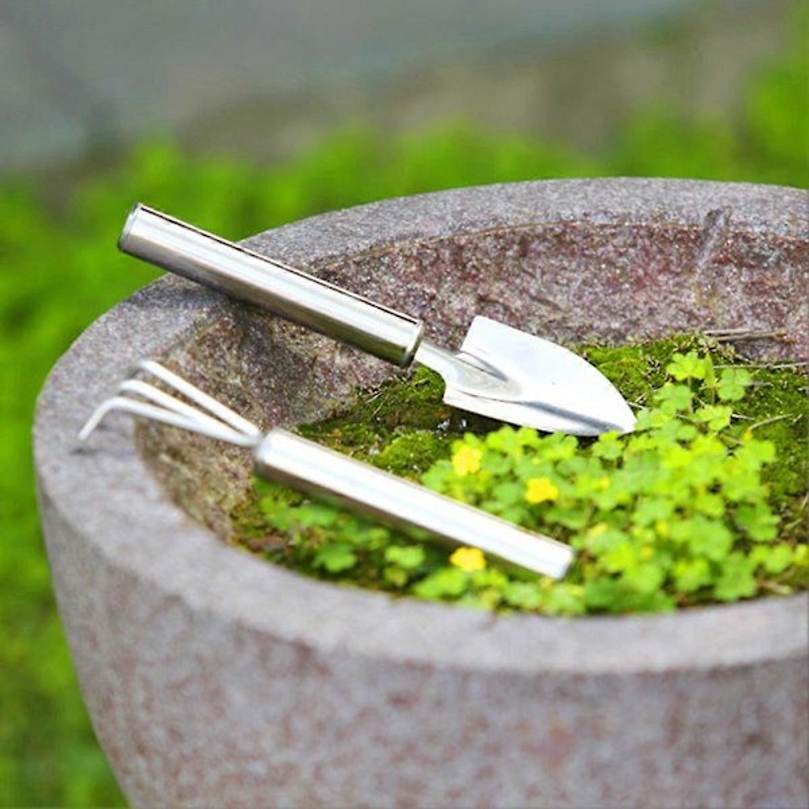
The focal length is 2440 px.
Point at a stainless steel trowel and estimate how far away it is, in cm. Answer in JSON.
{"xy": [394, 335], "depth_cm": 83.9}
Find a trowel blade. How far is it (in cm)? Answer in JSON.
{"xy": [530, 383], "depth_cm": 87.0}
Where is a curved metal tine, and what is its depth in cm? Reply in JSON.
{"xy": [165, 420], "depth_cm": 77.0}
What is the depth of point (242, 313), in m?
0.871
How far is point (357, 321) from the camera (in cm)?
84.0
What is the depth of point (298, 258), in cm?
89.4
